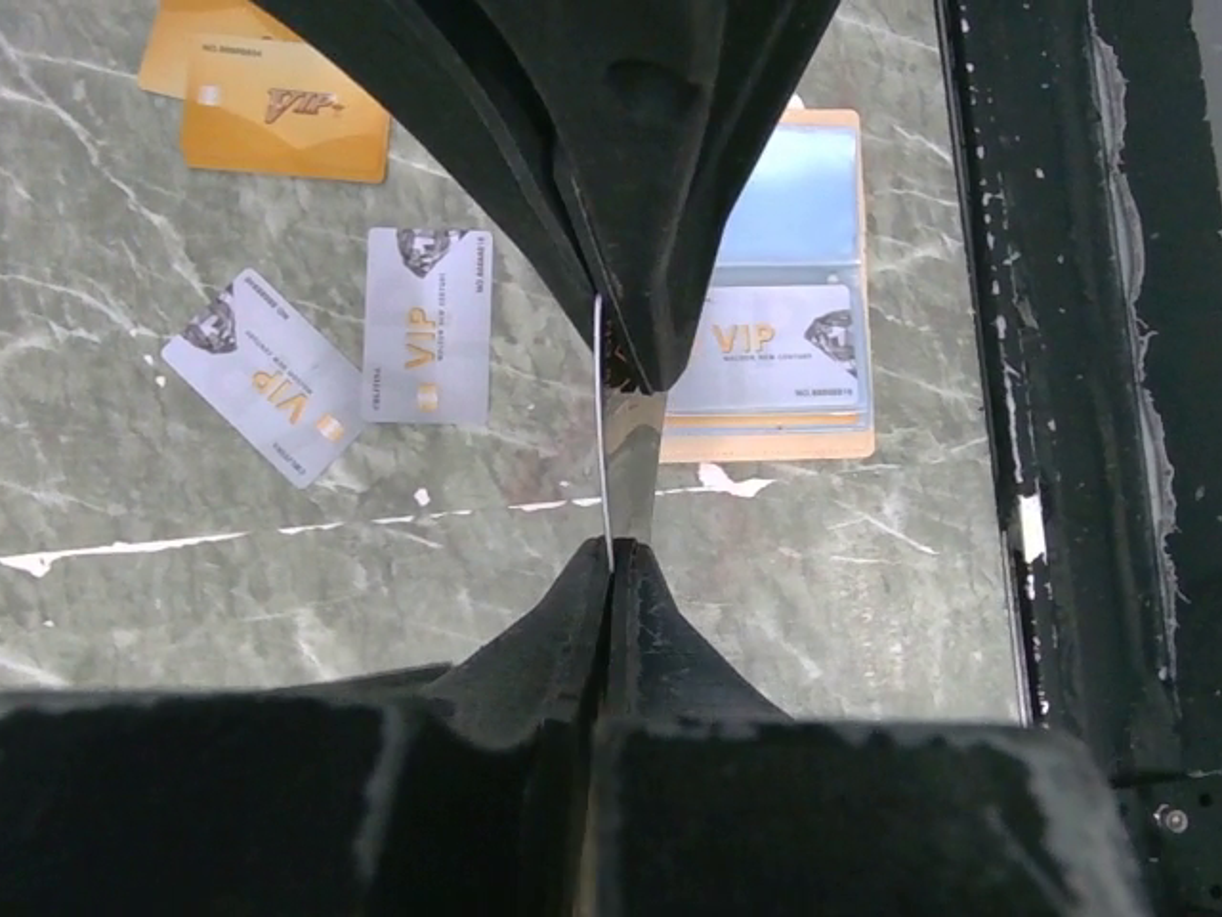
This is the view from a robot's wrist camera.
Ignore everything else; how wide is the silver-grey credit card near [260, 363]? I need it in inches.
2in
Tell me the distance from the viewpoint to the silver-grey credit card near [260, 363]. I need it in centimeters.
35cm
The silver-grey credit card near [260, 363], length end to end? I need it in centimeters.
9cm
